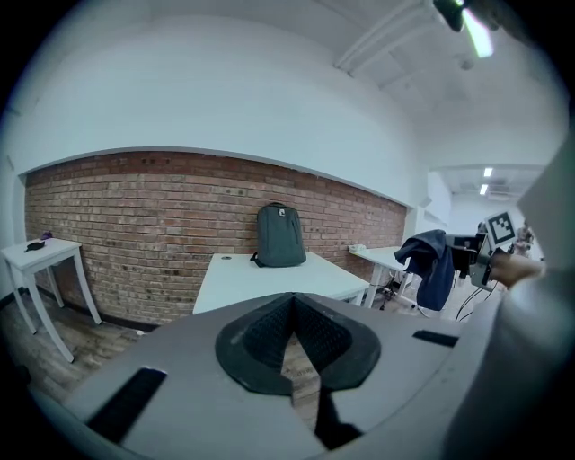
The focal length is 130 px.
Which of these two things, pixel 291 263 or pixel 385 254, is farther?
pixel 385 254

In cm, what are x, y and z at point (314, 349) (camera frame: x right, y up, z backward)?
(1.7, -8.6, -7.6)

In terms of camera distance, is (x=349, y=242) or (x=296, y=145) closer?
(x=296, y=145)

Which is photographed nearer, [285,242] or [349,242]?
[285,242]

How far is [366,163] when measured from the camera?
111.9 centimetres

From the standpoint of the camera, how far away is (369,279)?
1626 millimetres

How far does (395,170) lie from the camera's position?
1.35m

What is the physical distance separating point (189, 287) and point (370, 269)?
6.475 ft

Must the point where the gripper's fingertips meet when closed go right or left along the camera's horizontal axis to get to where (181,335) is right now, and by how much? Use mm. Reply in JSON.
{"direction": "left", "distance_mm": 60}

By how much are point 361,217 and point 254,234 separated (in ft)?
3.73

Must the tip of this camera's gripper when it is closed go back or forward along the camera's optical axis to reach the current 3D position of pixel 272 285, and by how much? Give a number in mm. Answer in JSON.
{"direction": "forward", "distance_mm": 460}

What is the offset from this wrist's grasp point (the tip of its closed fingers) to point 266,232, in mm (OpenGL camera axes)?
(-141, 31, -663)

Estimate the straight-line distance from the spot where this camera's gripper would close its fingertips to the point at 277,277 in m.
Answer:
0.58

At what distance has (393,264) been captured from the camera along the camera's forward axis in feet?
3.06

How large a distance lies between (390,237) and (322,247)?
1.26m

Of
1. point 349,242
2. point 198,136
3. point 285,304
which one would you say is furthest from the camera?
point 349,242

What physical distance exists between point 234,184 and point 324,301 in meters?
0.94

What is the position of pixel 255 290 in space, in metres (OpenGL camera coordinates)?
(-0.137, -0.254, -0.512)

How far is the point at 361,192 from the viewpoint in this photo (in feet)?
4.37

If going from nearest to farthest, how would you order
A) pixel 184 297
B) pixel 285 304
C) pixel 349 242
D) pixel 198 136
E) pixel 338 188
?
pixel 285 304
pixel 198 136
pixel 184 297
pixel 338 188
pixel 349 242

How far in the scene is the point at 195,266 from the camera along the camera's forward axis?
2.689 feet

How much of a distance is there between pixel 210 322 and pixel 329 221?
122.3 cm

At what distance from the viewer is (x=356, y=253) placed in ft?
4.04

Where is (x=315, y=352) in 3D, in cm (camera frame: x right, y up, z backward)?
(1.8, -8.7, -7.4)

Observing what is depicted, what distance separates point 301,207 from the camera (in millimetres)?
1081

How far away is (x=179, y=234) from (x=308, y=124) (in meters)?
1.19

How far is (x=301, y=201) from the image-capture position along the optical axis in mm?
1074
